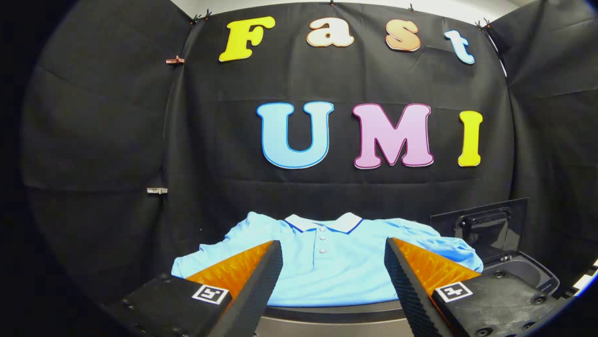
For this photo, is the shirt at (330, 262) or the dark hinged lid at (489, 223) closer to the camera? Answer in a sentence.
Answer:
The shirt is nearer.
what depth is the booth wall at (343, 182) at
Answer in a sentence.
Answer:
It's about 85.1 cm away.
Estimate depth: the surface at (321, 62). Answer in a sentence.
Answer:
It's 84.7 cm away.
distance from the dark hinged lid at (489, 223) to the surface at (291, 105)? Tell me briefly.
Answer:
Roughly 83.8 cm.
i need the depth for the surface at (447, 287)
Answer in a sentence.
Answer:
It's about 6.0 cm away.
